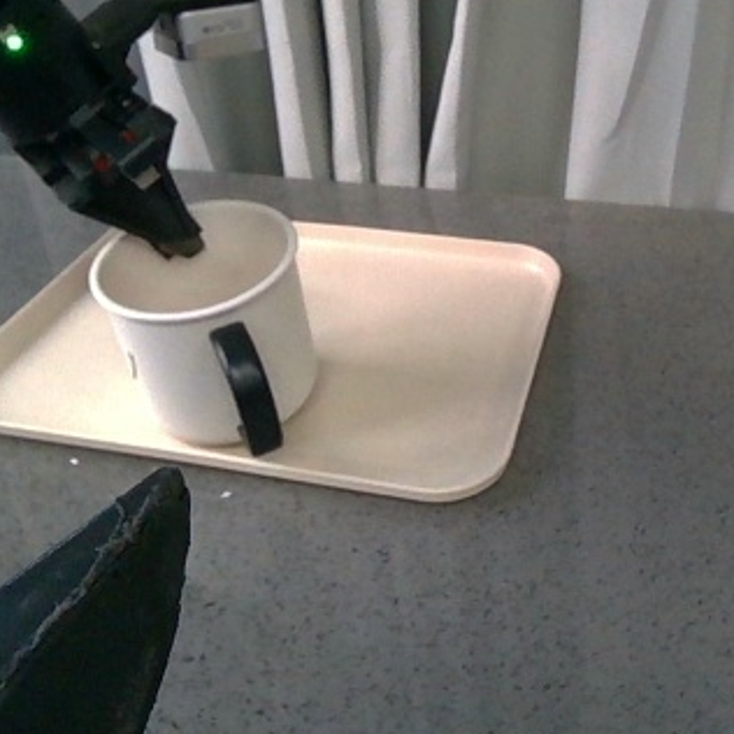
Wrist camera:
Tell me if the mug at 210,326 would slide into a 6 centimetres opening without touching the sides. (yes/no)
no
